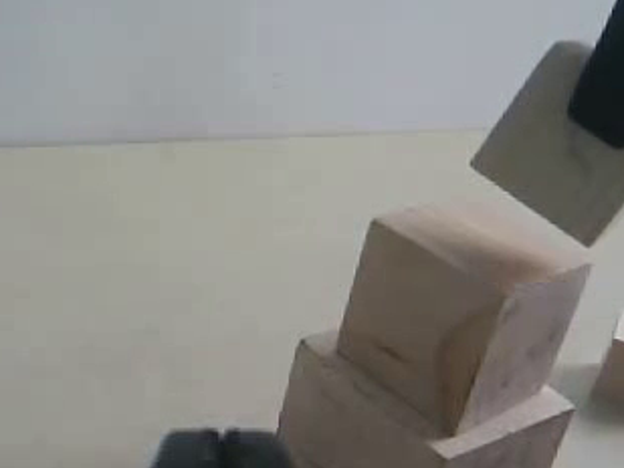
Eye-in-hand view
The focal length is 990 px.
Does the cube at x=463, y=301 fit in 5 cm of space side to side? True or false?
Answer: False.
How far off is the cube at x=463, y=301 from whoever took this picture (centimetres)?
Answer: About 35 cm.
